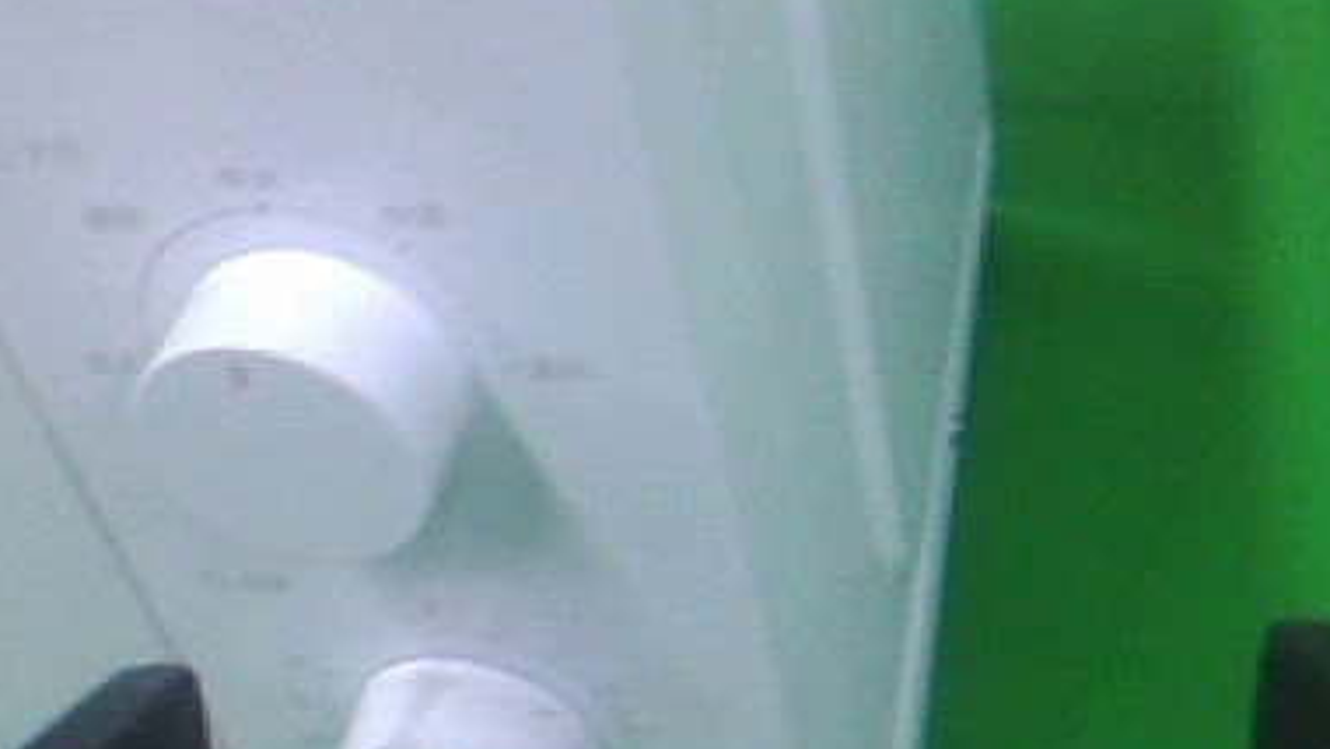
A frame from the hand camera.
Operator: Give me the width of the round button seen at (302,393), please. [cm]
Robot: Around 3.4 cm.
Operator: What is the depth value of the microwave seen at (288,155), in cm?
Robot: Around 19.3 cm.
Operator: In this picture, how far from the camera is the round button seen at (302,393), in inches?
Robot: Around 7.6 in.
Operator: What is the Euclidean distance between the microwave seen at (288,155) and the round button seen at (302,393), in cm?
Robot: Around 2.6 cm.
